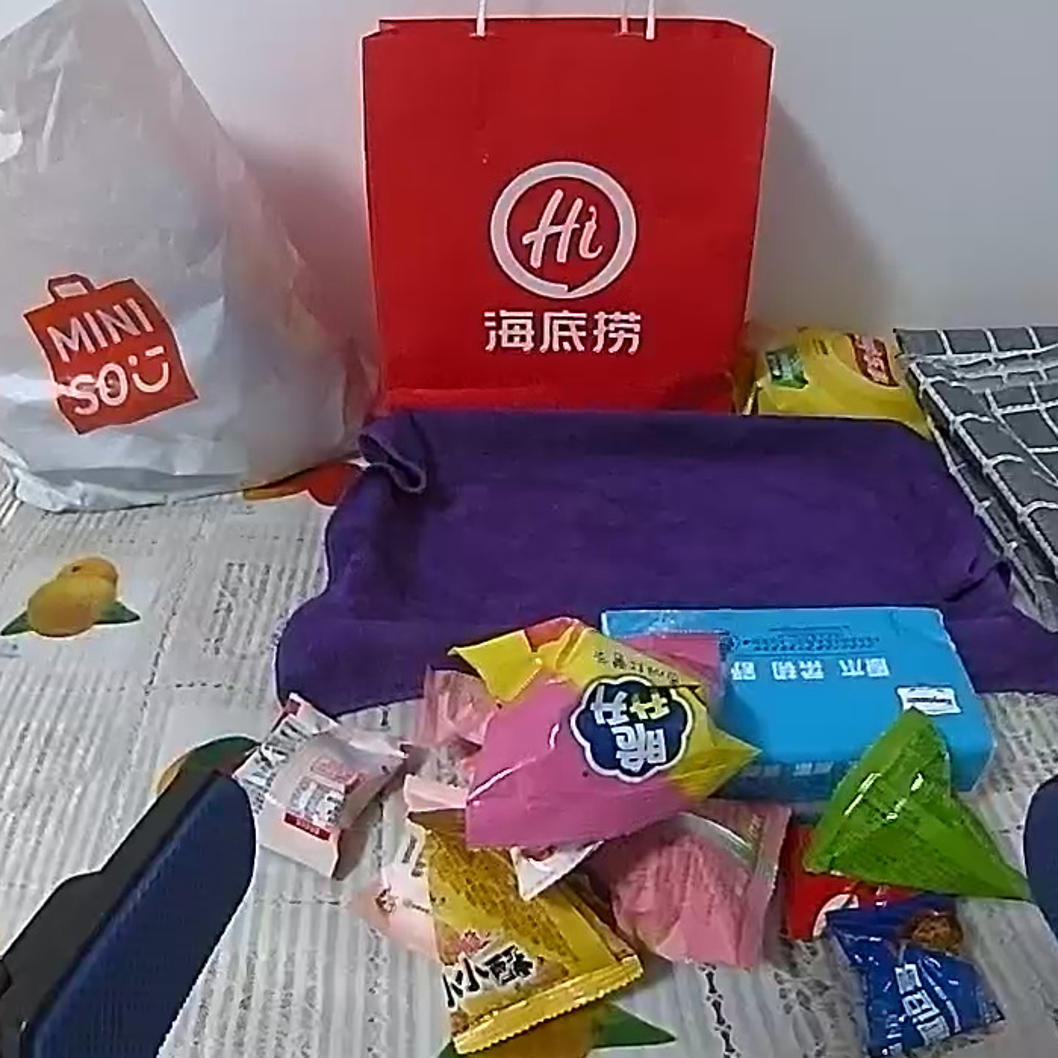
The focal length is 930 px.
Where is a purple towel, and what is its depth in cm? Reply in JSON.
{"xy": [659, 519], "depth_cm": 54.6}
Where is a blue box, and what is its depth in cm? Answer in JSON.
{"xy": [810, 695], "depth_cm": 35.9}
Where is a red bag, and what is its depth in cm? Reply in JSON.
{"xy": [563, 215], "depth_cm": 51.3}
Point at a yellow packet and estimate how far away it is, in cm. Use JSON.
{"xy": [515, 949], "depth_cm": 27.9}
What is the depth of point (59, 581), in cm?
46.1
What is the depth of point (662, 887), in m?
0.301
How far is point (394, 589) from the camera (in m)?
0.449
